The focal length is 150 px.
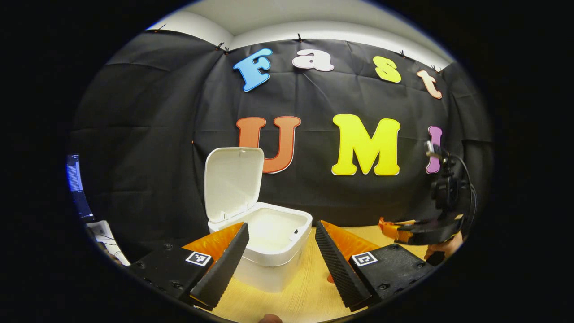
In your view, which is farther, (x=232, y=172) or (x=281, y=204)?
(x=281, y=204)

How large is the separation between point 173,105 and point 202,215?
2.423 ft

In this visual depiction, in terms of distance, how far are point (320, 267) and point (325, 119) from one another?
70.5cm

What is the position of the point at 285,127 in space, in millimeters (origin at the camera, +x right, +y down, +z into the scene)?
(2, -201, 641)

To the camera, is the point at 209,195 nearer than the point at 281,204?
Yes

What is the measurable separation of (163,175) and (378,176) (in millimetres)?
1045

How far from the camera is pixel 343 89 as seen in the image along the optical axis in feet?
1.91

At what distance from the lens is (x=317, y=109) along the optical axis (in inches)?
24.10

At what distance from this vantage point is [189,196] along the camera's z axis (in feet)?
2.15

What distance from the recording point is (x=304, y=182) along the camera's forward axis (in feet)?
2.07

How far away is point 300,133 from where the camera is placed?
0.63 m

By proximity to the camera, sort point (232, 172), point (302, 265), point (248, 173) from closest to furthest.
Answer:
point (232, 172) → point (248, 173) → point (302, 265)

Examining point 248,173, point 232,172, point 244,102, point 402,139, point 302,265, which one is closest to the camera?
point 232,172

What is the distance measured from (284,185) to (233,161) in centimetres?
37.8

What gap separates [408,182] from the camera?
533 mm

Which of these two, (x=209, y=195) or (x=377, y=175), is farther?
(x=377, y=175)

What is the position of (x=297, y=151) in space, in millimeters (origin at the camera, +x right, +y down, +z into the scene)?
(51, -71, 633)

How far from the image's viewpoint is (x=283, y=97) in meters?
0.65

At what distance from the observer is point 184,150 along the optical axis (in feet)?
2.09

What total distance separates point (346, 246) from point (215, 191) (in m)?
0.26

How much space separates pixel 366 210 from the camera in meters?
0.60

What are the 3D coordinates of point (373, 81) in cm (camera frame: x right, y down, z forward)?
(48.2, -52.1, 54.3)

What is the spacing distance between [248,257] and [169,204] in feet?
2.05
